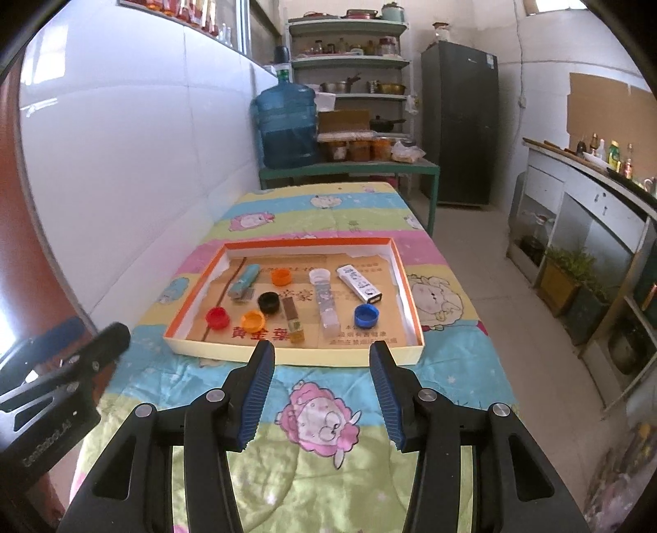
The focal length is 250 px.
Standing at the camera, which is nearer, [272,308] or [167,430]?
[167,430]

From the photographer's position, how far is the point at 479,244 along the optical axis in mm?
1455

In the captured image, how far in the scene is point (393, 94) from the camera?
5.218 feet

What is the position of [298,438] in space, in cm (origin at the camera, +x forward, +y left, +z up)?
(19.9, 2.4, -14.5)

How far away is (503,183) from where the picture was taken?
68.35 inches

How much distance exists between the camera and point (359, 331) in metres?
0.297

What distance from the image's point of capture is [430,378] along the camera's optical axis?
23.8cm

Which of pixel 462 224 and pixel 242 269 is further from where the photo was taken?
pixel 462 224

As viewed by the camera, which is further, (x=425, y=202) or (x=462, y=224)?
(x=425, y=202)

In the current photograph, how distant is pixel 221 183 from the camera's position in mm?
666

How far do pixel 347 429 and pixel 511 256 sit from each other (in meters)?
1.588

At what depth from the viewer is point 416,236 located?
1.585 feet

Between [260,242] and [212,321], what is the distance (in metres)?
0.177

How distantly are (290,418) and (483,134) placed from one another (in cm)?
232.2

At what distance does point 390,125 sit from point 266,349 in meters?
2.285

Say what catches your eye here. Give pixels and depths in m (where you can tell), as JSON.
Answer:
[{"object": "counter", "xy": [583, 197]}, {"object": "brown-gold bar", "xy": [292, 319], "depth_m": 0.294}, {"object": "shallow orange-rimmed box", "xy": [408, 303], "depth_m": 0.301}, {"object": "white lid", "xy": [319, 276], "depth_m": 0.369}, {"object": "clear tube", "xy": [329, 306]}, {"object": "fridge", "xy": [460, 123], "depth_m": 1.511}]

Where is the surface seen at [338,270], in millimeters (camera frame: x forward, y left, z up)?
(373, -21, 15)

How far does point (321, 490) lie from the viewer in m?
0.157
